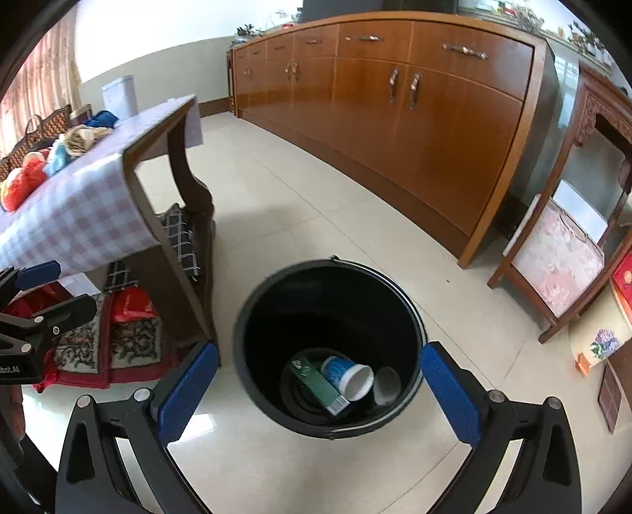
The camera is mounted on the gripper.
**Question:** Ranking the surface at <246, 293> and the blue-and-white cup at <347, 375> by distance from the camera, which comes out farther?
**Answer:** the surface at <246, 293>

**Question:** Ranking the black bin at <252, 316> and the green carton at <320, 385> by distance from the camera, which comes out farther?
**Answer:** the green carton

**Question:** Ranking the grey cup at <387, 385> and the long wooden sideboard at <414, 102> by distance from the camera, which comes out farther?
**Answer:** the long wooden sideboard

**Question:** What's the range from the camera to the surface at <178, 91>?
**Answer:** 67.1 in

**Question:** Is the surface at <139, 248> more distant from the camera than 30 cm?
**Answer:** no

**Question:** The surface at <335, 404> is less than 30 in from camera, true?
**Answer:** yes

